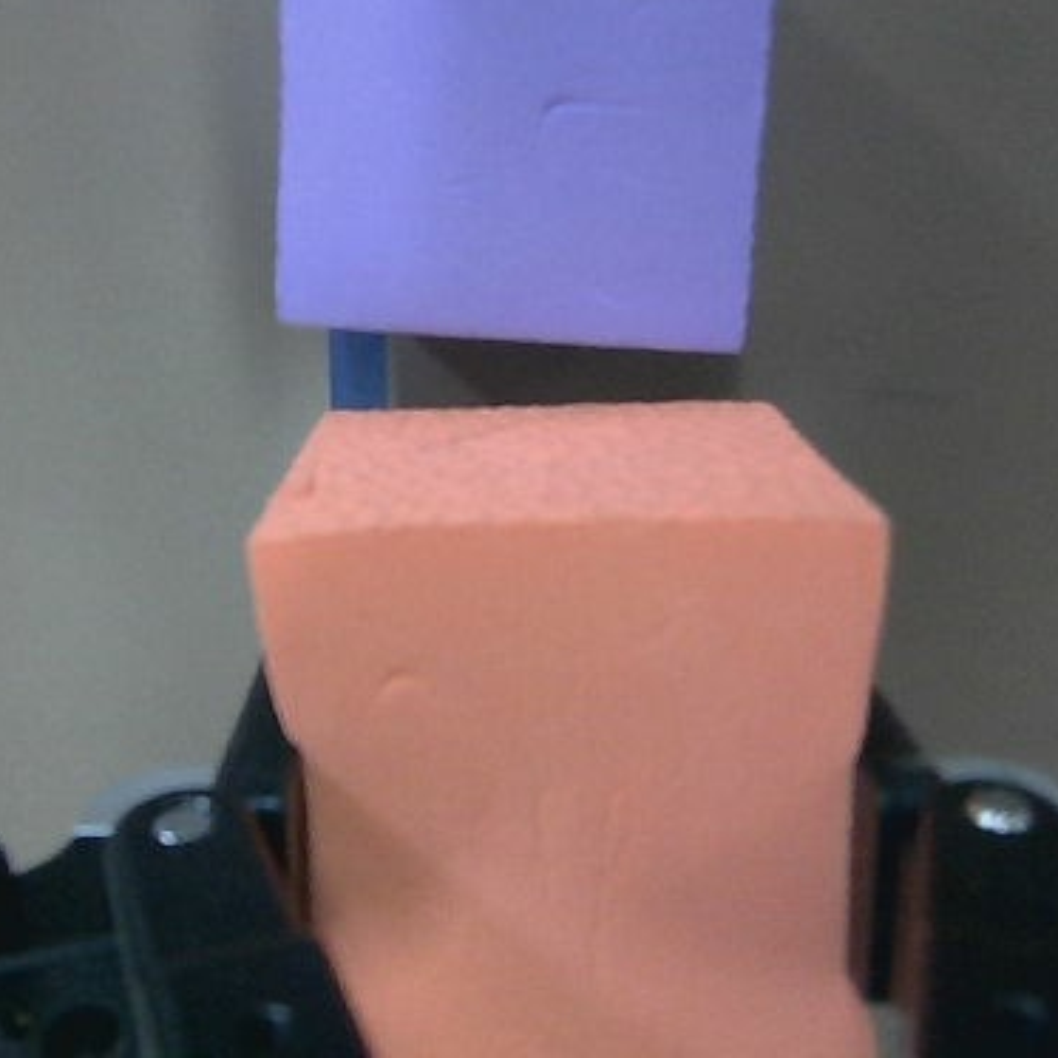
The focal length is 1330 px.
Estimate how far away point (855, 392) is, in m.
0.23
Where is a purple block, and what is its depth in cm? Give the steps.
Position in the image: (529, 38)
Endpoints: (284, 87), (760, 110)
Apparent size = sqrt((760 - 284)^2 + (110 - 87)^2) = 477 px
Real size ≈ 5.7 cm
Distance = focal length * real size / apparent size = 1330 * 5.7 / 477 = 15.9 cm
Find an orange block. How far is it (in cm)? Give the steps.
Position in the image: (571, 633)
Endpoints: (287, 730), (860, 730)
Apparent size = 860 - 287 = 573 px
Real size ≈ 5.3 cm
Distance = focal length * real size / apparent size = 1330 * 5.3 / 573 = 12.3 cm
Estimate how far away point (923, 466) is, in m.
0.23
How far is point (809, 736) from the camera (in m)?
0.12
